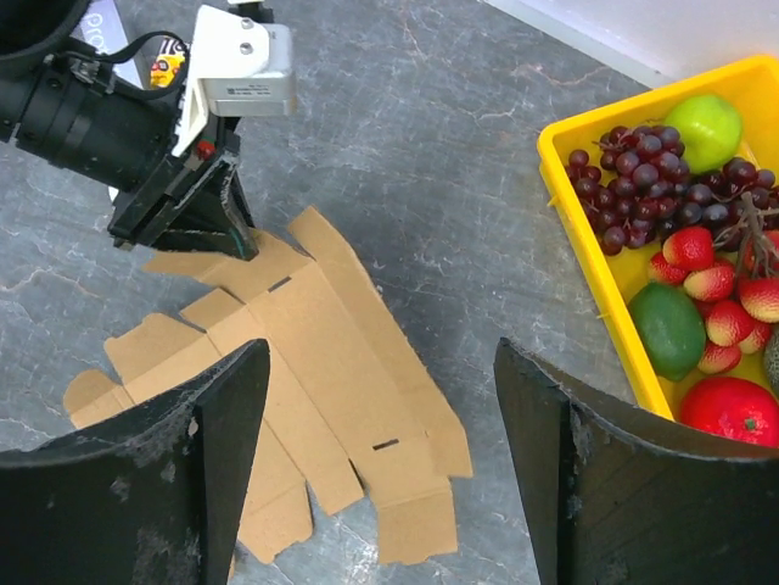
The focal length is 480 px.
If this photo were mirrored left to right, would the green fruit seen at <670, 323> end up on the right half?
Answer: No
Which side should I shove the green fruit seen at <670, 323> from, left or right, so it slides out of the frame across the closer side edge?
Answer: Left
